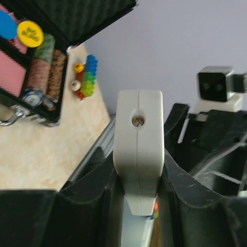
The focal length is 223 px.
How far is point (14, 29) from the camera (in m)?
0.417
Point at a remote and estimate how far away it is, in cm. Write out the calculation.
Location: (138, 139)
Edges: (113, 152), (163, 152)
Span in the image = 163 - 113 = 50 px
Actual span ≈ 2.1 cm
Distance = focal length · actual span / span in the image = 223 · 2.1 / 50 = 9.4 cm
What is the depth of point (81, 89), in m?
0.613
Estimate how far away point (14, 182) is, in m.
0.404
